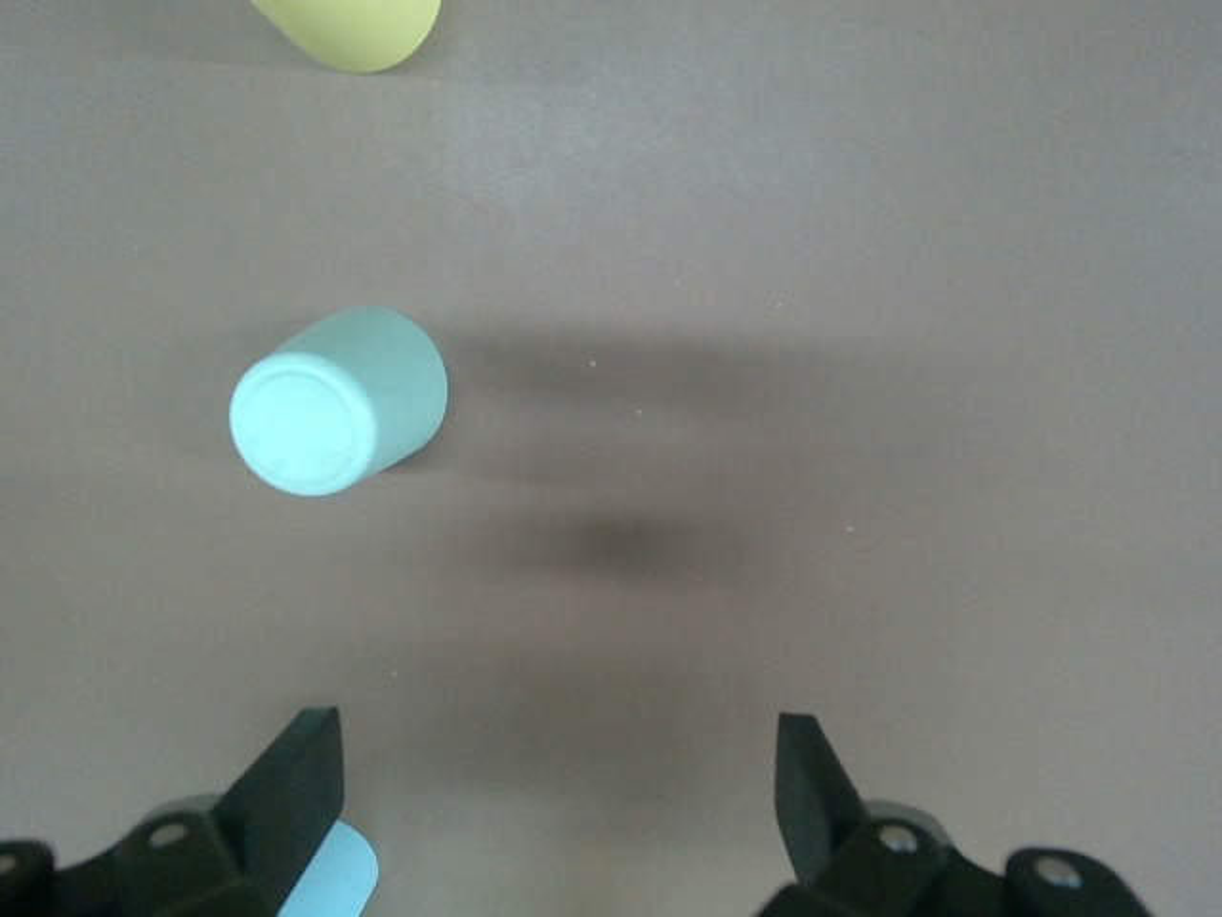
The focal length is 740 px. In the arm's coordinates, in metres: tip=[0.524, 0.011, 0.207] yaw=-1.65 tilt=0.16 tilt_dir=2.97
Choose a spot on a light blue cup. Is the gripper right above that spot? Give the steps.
Light blue cup: pixel (346, 400)
Going straight down, the gripper lands at: (595, 468)
Offset right in the image ~ -0.088 m
Offset up in the image ~ 0.051 m
Image right, in the arm's axes = (cos(yaw), sin(yaw)) = (cos(-1.65), sin(-1.65)) = (-0.079, -0.997)
Image up, in the arm's axes = (-sin(yaw), cos(yaw)) = (0.997, -0.079)
Move = offset right * image right + offset up * image up = -0.088 * (-0.079, -0.997) + 0.051 * (0.997, -0.079) = (0.058, 0.084) m
Goal = tip + move = (0.524, 0.011) + (0.058, 0.084) = (0.582, 0.095) m
Distance to move = sqrt(0.058**2 + 0.084**2) = 0.102 m
Lined up (within 0.02 m)? 0.102 >= 0.02, so no
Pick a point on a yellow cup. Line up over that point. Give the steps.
Yellow cup: pixel (358, 37)
Going straight down, the gripper lands at: (595, 468)
Offset right in the image ~ -0.087 m
Offset up in the image ~ 0.184 m
Image right, in the arm's axes = (cos(yaw), sin(yaw)) = (cos(-1.65), sin(-1.65)) = (-0.079, -0.997)
Image up, in the arm's axes = (-sin(yaw), cos(yaw)) = (0.997, -0.079)
Move = offset right * image right + offset up * image up = -0.087 * (-0.079, -0.997) + 0.184 * (0.997, -0.079) = (0.190, 0.072) m
Goal = tip + move = (0.524, 0.011) + (0.190, 0.072) = (0.714, 0.083) m
Distance to move = sqrt(0.190**2 + 0.072**2) = 0.203 m
Lined up already (within 0.02 m)? 0.203 >= 0.02, so no
